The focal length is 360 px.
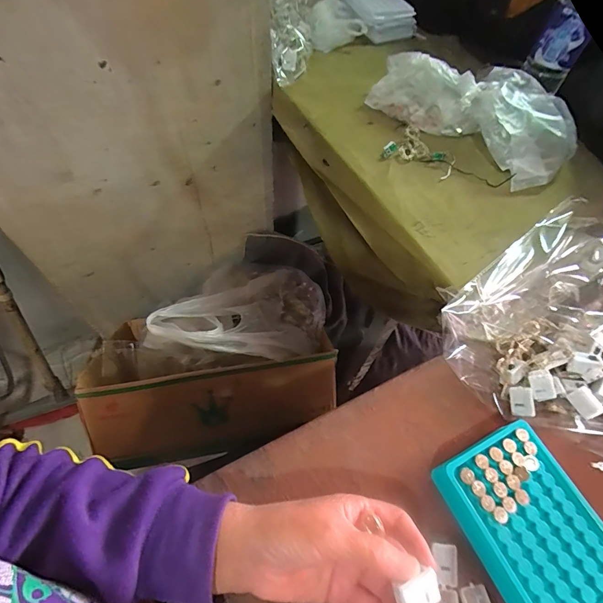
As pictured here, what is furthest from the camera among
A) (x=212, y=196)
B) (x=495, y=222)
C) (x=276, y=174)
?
(x=276, y=174)

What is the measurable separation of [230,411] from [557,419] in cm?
46.8

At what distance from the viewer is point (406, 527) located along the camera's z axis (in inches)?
10.16

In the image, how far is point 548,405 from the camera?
358 millimetres

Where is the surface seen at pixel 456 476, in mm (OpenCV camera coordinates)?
(128, 144, 296)

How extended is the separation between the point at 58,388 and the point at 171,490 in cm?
81.8

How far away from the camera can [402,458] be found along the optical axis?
1.063 feet

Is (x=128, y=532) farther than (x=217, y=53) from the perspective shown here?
No

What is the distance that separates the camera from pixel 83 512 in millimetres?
247

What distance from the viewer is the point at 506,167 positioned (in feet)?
1.609

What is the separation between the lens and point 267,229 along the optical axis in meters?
0.856

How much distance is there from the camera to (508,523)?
0.922 feet

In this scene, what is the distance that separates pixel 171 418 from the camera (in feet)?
1.984

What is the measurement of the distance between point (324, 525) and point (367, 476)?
3.43 inches

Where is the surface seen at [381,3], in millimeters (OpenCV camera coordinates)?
(190, -701, 837)

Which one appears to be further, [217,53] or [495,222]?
[217,53]

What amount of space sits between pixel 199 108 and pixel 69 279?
0.383 metres

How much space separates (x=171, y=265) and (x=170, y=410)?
12.49 inches

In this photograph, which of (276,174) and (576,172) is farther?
(276,174)

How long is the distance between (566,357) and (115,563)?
0.419 metres

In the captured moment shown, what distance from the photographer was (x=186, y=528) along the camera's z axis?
24.8 centimetres

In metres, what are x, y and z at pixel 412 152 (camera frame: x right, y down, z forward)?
(0.160, -0.215, 0.515)

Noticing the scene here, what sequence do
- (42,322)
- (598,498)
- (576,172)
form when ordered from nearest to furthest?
(598,498) → (576,172) → (42,322)
